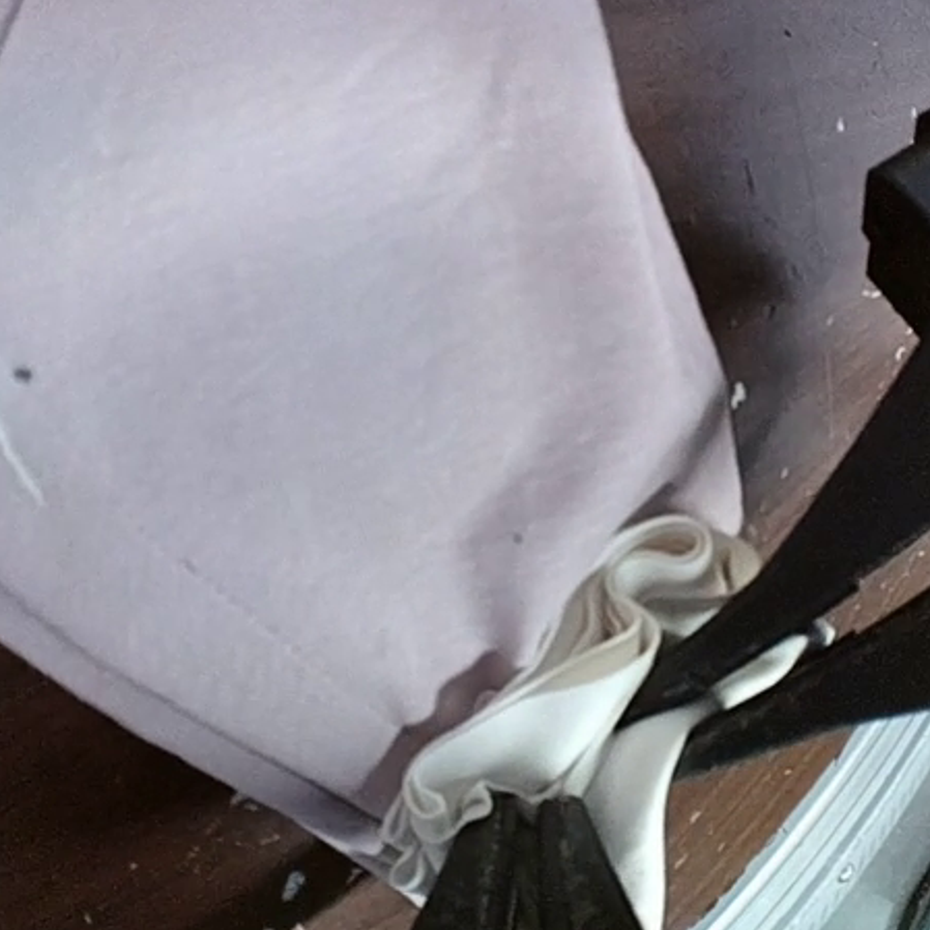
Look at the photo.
Quick one: lateral offset from the jaws to the pink cloth near column 276, row 344 (cm)?
2.7 cm to the left
Give me the range from the camera to the pink cloth near column 276, row 344. Measure in cm.
about 7.0 cm
how about the pink cloth near column 276, row 344, up or down from the gripper's centerline in the gripper cam?
up
